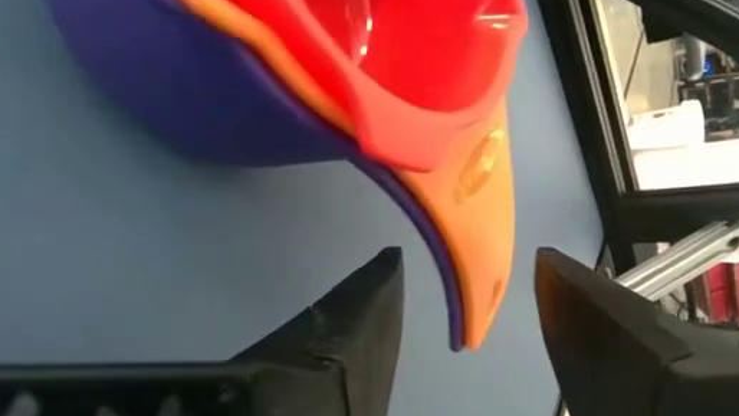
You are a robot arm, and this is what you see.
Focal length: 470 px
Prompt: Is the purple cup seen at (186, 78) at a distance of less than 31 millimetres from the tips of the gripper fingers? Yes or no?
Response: No

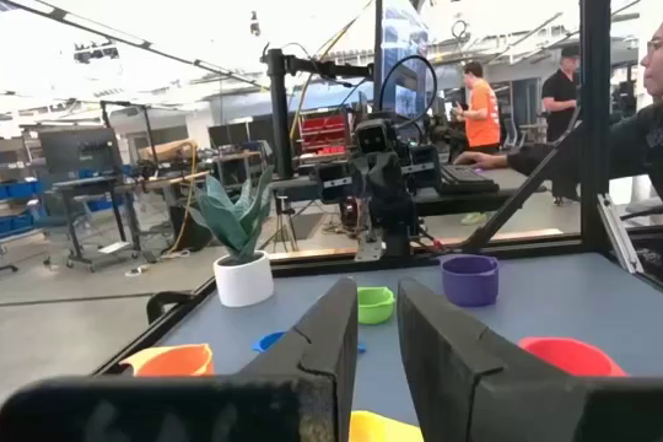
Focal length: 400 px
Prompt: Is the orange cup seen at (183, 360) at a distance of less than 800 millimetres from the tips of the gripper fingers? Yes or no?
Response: Yes

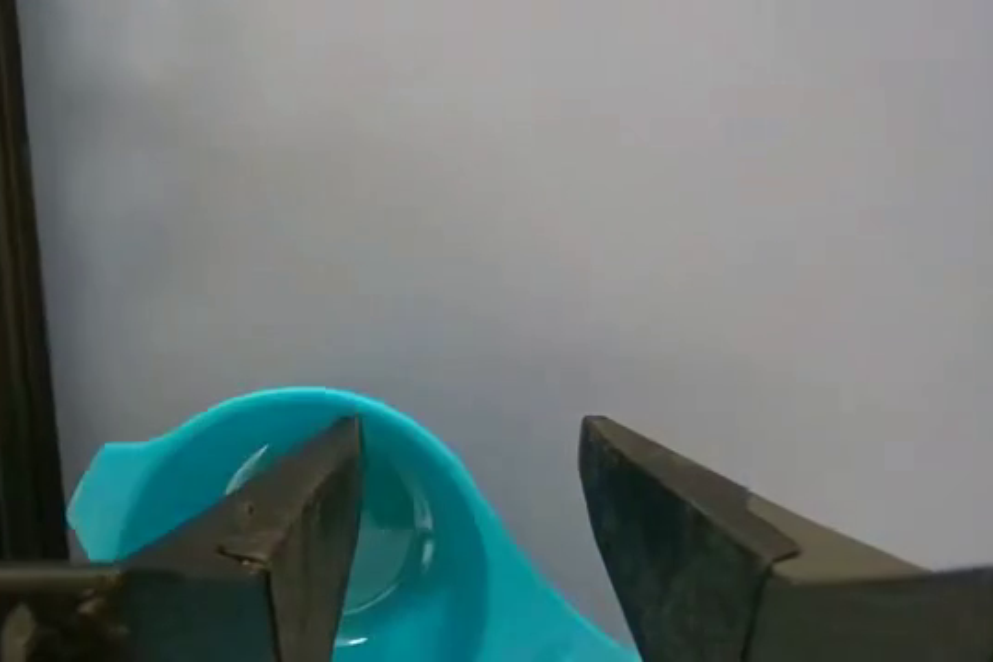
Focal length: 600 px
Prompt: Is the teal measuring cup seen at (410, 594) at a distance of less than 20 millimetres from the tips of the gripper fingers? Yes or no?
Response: No

